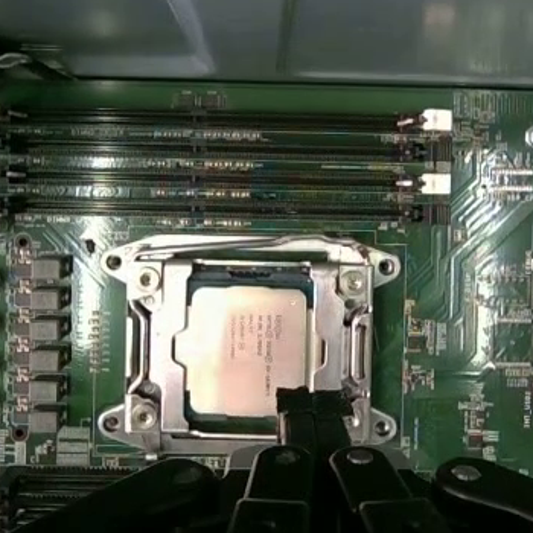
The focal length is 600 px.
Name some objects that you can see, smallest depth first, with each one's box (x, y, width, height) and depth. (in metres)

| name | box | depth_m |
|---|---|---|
| silver computer processor | [97, 235, 304, 219] | 0.201 |
| black memory slot | [9, 139, 420, 24] | 0.207 |

